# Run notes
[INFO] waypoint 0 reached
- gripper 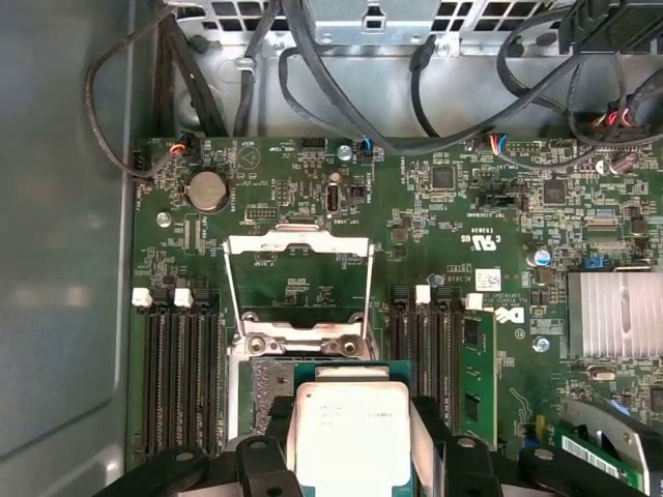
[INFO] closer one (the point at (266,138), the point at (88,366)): The point at (88,366).
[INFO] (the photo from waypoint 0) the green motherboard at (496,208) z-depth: 21.2 cm.
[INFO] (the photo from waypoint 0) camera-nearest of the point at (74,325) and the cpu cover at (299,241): The point at (74,325).
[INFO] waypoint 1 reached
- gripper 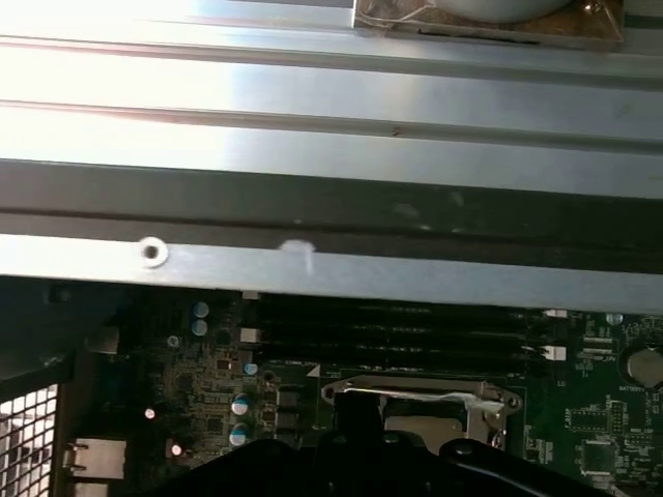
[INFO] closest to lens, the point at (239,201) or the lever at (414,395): The point at (239,201).
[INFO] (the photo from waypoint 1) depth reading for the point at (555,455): 20.9 cm.
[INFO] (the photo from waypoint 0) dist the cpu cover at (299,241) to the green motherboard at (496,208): 10.3 cm.
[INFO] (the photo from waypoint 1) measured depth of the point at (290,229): 6.5 cm.
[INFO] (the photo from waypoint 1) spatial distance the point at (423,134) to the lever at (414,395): 14.7 cm.
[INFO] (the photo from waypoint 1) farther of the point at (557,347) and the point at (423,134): The point at (423,134).
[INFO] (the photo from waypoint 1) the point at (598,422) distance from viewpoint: 21.0 cm.
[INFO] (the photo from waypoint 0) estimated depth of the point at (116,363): 20.3 cm.
